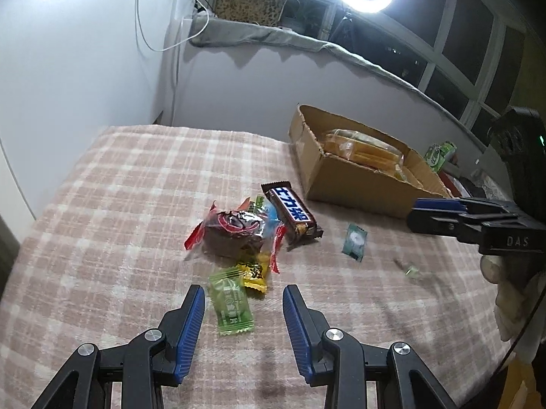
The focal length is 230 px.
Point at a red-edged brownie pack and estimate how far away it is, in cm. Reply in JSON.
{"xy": [233, 231], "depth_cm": 17.0}
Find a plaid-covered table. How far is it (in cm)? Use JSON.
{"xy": [116, 207], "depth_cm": 20.3}
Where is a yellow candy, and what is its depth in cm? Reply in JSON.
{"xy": [254, 277], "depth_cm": 16.9}
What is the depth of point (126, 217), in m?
0.20
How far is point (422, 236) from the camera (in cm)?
27.1
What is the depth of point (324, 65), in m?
0.56
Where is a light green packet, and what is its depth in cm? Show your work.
Location: (231, 307)
Edge pixels: (213, 305), (247, 297)
Apparent size = sqrt((247 - 213)**2 + (305 - 297)**2) = 35 px
Real size ~ 2.4 cm
Distance = focal length * real size / apparent size = 230 * 2.4 / 35 = 15.8 cm
